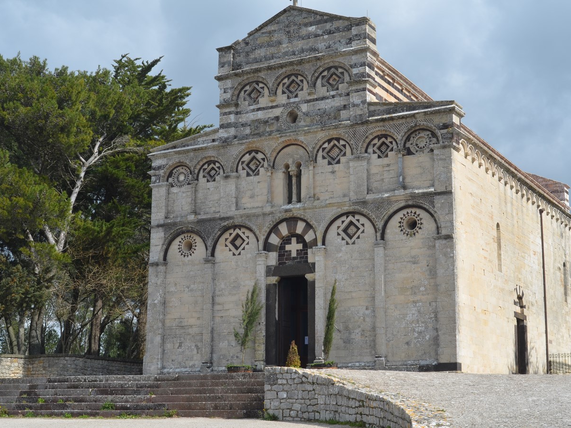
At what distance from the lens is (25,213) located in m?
30.3

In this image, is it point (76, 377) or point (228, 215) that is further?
point (228, 215)

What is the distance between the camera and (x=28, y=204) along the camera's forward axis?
30.2 metres

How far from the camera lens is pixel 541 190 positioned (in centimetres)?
3108

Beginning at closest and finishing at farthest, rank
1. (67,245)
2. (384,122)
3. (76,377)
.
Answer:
(76,377), (384,122), (67,245)

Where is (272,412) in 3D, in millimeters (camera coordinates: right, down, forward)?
(-261, 4120, 17737)

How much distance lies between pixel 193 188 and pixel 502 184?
10.1 meters

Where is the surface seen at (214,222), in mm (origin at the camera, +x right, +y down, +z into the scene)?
(-2262, 282, 27391)

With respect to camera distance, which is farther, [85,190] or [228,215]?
[85,190]

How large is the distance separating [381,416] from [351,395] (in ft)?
4.32

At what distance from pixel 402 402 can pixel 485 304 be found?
11.3 m

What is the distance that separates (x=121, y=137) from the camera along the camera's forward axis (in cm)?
3570

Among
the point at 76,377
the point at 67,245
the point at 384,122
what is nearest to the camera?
the point at 76,377

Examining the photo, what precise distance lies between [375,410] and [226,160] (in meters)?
14.1

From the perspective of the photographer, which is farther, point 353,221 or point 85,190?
point 85,190

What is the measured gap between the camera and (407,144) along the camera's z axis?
987 inches

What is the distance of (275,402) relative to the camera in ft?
58.2

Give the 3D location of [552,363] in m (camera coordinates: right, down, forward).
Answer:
(9.15, 5.12, 29.27)

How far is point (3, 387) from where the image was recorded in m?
22.3

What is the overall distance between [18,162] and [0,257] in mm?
4287

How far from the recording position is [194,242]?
27662 mm

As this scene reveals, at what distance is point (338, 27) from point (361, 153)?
4.38 metres

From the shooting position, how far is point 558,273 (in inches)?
1245
